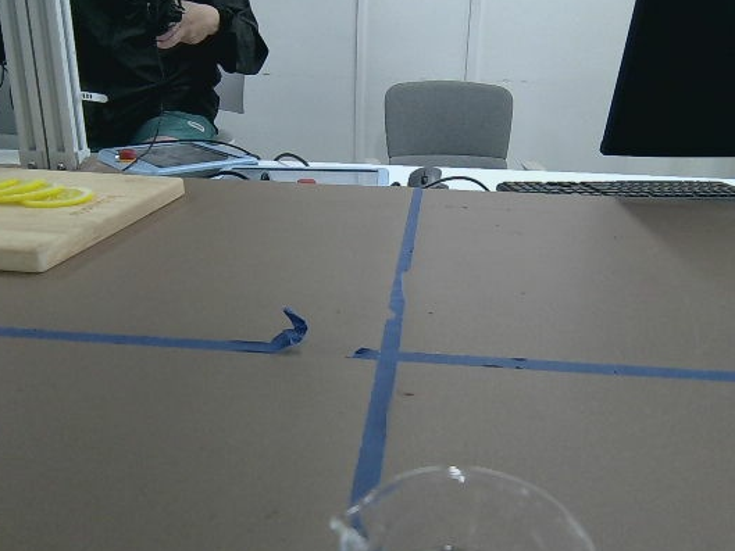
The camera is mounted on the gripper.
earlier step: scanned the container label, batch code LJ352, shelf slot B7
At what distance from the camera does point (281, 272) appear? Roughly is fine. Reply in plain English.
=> Looking through the camera, point (281, 272) is about 18 inches away.
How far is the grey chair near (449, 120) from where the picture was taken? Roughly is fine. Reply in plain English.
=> The estimated depth of the grey chair near (449, 120) from the camera is 86 inches.
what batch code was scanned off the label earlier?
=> the batch code was LJ352.
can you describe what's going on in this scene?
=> a brown work surface is marked off with strips of blue tape, with yellow slices on a wooden board at the left and the rim of a clear container at the bottom. behind it there's a white table with a keyboard, a mouse and some cables, plus a grey chair and a dark screen. someone in dark clothes is at the back left, with their head out of view.
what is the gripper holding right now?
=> can't tell, no gripper fingers are visible
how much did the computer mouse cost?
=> can't tell from a photo
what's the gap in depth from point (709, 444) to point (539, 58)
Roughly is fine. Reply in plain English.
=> With point (709, 444) set to zero depth, point (539, 58) sits at 86 inches.
